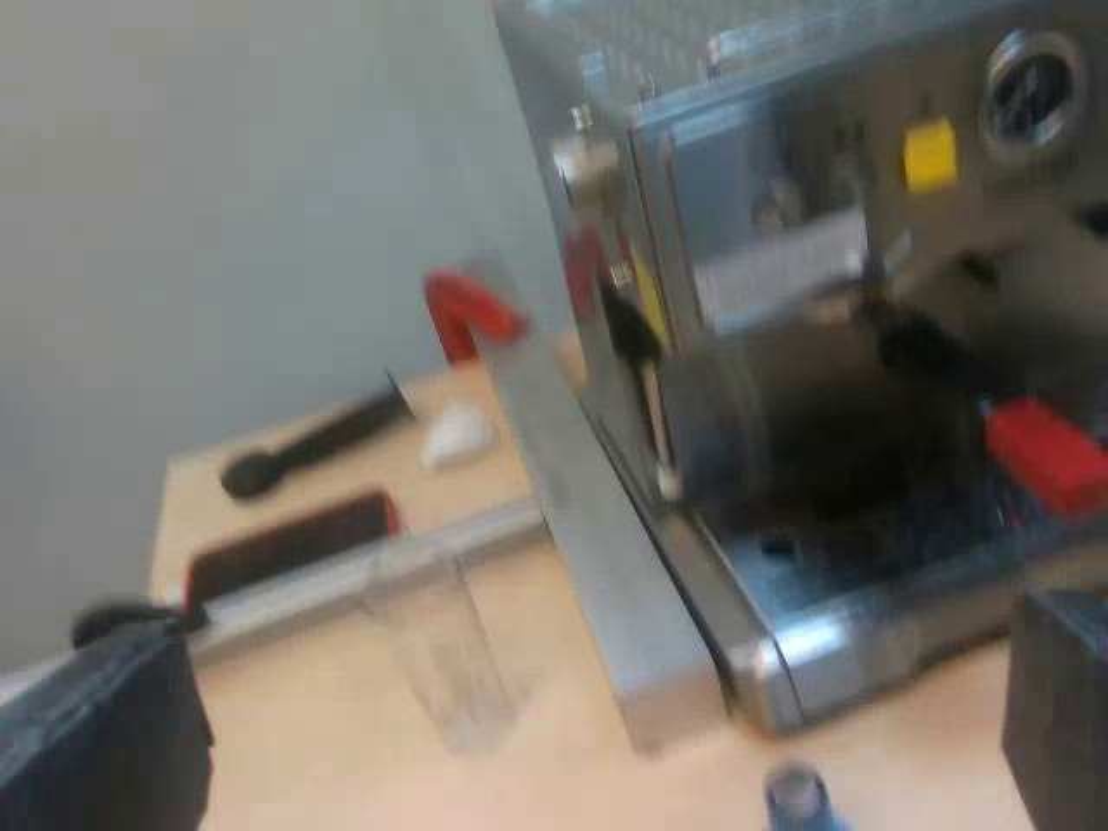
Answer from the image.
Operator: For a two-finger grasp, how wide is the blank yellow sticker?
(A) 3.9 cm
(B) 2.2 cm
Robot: (B) 2.2 cm
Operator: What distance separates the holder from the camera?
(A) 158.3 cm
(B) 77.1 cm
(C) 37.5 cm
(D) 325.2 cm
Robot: (C) 37.5 cm
